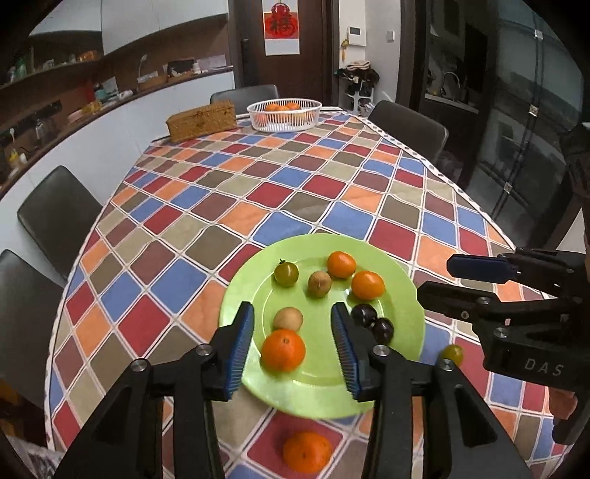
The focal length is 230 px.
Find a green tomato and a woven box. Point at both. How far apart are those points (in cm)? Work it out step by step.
Green tomato: pixel (285, 275), depth ~ 25.1 cm
Woven box: pixel (218, 117), depth ~ 66.8 cm
Difference across the image ~ 55.8 cm
Depth difference = 66.8 - 25.1 = 41.7 cm
Total distance = sqrt(difference across the image**2 + depth difference**2) = sqrt(55.8**2 + 41.7**2) = 69.7 cm
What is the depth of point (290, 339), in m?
0.188
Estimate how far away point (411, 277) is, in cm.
26.9
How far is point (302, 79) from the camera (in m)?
1.768
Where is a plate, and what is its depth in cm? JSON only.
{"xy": [314, 391], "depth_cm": 17.4}
